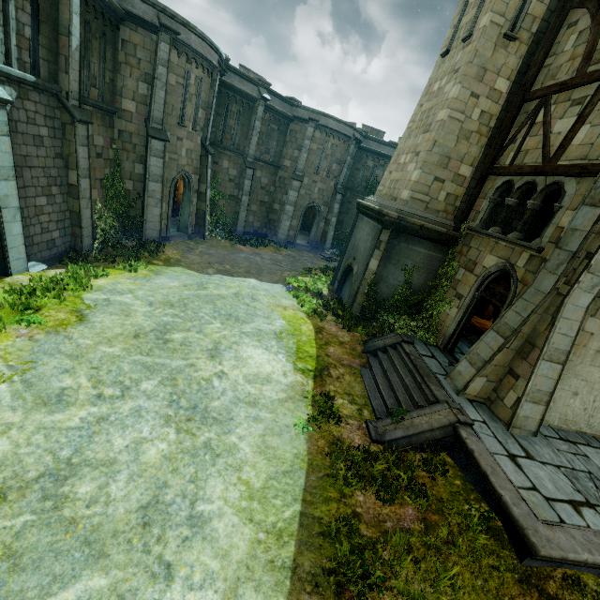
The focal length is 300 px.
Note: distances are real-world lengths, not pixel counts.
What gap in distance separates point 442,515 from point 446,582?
1201 mm

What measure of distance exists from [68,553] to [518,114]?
16.0m

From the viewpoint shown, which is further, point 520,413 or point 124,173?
point 124,173

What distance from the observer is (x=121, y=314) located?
8.77m

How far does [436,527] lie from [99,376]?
24.9 feet

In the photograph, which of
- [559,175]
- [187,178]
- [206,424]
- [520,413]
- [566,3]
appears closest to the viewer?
[206,424]

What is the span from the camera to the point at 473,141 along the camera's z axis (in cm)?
1108

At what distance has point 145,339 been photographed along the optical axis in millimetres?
8086

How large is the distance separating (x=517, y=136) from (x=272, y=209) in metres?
18.3

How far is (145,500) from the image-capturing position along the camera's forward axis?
4.92 meters

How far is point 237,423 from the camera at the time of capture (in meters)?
6.88

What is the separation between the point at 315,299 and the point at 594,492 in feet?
36.0

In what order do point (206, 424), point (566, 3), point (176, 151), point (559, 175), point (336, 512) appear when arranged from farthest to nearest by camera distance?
point (176, 151)
point (566, 3)
point (559, 175)
point (206, 424)
point (336, 512)

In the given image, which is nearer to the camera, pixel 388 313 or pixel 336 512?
pixel 336 512

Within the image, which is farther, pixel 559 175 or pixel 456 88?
pixel 456 88

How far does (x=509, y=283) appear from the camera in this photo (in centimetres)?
923

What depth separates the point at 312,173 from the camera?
2470cm

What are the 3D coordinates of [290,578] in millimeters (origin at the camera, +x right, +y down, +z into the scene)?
(-149, 4231, 4551)

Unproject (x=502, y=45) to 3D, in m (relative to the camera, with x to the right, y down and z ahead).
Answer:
(6.88, -8.62, 10.16)

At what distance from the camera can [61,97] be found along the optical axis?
1033 centimetres

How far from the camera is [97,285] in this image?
10078mm

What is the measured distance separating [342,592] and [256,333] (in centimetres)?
674

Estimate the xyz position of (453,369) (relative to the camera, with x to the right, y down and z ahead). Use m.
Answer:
(4.63, 2.11, 9.06)
